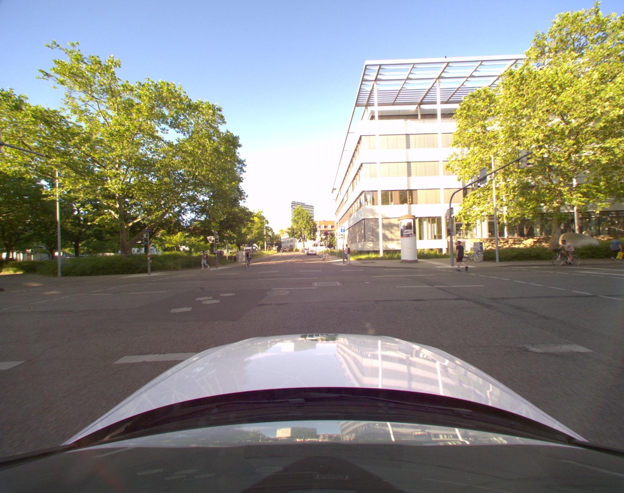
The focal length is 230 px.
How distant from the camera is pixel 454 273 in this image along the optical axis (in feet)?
41.2

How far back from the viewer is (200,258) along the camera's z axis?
22.6 m

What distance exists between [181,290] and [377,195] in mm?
27542

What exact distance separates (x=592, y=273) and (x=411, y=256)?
1044 cm

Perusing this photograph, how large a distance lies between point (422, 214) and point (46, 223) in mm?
46381

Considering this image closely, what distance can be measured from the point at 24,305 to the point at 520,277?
61.8 ft

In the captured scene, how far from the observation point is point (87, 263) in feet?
62.0

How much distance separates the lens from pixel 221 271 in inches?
735

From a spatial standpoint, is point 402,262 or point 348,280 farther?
point 402,262

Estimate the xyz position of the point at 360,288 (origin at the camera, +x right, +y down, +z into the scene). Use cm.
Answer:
(163, 155, 849)

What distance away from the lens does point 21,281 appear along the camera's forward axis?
16483 millimetres

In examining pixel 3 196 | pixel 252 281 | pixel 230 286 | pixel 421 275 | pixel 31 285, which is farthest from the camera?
pixel 3 196

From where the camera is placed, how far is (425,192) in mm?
31534

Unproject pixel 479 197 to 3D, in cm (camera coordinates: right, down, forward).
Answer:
(1505, -431, 2148)

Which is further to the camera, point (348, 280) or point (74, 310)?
point (348, 280)

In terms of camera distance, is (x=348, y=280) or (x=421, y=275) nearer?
(x=348, y=280)

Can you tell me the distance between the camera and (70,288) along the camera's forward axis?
11.7 m

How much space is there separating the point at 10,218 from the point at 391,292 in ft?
138

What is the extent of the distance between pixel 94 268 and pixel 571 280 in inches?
1139

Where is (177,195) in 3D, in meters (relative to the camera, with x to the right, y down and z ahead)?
(-12.85, -4.48, 21.53)

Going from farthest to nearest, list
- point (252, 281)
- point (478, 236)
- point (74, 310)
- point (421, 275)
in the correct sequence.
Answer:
point (478, 236)
point (421, 275)
point (252, 281)
point (74, 310)

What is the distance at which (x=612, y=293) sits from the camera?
685 centimetres

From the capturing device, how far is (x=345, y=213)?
5149 cm
